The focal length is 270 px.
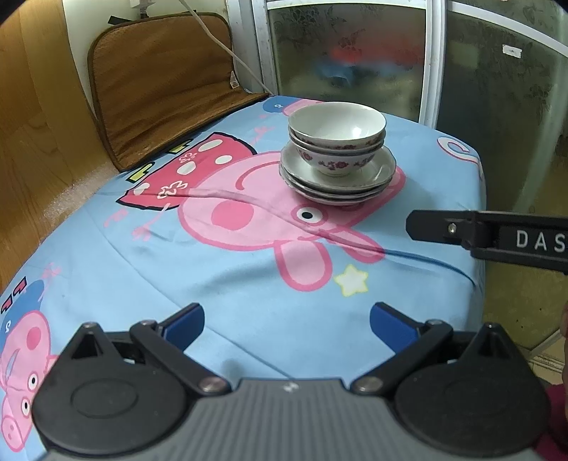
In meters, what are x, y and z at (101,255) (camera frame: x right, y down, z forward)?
(-0.214, 0.014, 0.244)

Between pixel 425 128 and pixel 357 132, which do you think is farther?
pixel 425 128

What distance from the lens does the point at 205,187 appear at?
0.298 m

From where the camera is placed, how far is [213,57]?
50.5 cm

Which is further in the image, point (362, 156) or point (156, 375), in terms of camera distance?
point (362, 156)

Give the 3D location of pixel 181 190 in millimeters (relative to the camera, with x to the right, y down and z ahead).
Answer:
(-132, -64, 297)

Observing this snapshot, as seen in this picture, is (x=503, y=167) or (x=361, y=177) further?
(x=503, y=167)

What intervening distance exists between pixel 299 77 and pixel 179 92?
0.317m

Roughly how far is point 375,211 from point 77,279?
330mm

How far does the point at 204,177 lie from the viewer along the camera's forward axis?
316 millimetres

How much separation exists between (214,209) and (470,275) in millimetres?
259

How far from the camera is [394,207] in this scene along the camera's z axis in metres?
0.253

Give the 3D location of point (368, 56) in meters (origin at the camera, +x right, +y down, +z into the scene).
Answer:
(0.174, -0.420, 0.468)

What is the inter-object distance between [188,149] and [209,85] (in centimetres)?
26.8

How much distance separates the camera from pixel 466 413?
0.040 m

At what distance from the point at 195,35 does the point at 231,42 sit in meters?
0.141

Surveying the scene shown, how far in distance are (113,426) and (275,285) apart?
0.167 m

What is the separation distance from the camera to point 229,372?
0.156 m

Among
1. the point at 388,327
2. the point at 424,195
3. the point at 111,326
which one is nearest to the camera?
the point at 388,327

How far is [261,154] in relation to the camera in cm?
33.5

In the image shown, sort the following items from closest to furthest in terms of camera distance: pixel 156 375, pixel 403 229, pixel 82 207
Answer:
pixel 156 375 → pixel 403 229 → pixel 82 207

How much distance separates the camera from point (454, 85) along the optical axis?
0.375 meters

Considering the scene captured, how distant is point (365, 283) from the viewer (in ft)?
0.656
